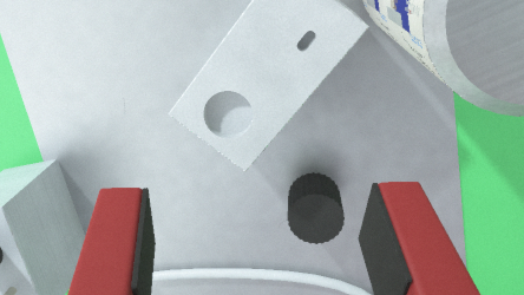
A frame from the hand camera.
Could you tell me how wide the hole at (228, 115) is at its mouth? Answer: 0.021 metres.
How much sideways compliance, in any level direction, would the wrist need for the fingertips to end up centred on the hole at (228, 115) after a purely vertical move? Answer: 0.023 metres.
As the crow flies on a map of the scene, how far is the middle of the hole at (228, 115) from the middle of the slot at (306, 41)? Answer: 0.045 metres.
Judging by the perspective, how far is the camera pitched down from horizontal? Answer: 69°.
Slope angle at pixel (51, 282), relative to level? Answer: 90°.
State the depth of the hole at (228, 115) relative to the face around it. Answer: 0.006 metres.
